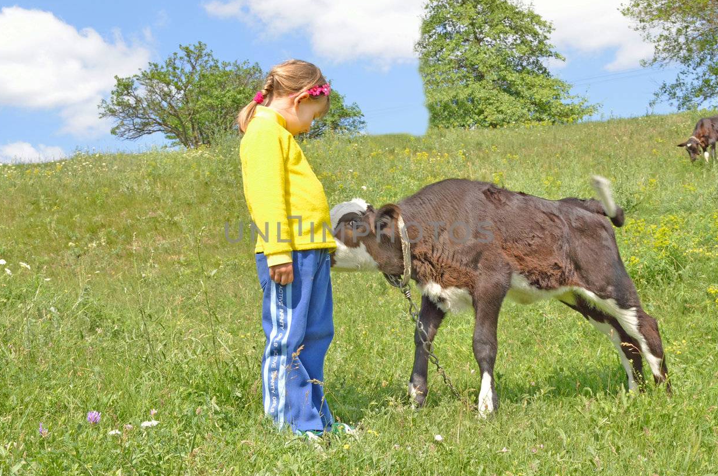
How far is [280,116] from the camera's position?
3.61 m

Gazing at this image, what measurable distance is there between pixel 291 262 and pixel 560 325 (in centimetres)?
414

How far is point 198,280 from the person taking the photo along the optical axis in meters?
9.69

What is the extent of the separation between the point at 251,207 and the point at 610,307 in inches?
105

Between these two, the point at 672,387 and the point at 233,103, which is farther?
the point at 233,103

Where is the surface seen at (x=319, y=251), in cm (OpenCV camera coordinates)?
(-21, 7, 356)

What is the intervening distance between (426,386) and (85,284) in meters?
3.34

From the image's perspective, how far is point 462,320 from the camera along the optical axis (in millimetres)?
7102

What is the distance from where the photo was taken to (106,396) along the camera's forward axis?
3.67 m

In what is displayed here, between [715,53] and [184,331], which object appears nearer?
[184,331]

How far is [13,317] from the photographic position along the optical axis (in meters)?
5.49

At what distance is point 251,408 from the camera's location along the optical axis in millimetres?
3763

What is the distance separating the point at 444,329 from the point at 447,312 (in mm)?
2460

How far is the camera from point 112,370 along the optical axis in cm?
428

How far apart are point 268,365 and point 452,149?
13771 millimetres

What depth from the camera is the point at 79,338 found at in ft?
17.5

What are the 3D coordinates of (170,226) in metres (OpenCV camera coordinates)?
(-3.56, -0.23, 12.43)

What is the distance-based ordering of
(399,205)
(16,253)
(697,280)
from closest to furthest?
(399,205)
(697,280)
(16,253)

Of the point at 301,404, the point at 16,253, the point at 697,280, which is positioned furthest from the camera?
the point at 16,253

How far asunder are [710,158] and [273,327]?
47.1ft

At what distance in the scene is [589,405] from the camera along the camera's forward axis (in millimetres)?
4066

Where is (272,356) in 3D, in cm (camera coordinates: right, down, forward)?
(-46, 63, 349)

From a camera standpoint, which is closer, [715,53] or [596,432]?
[596,432]
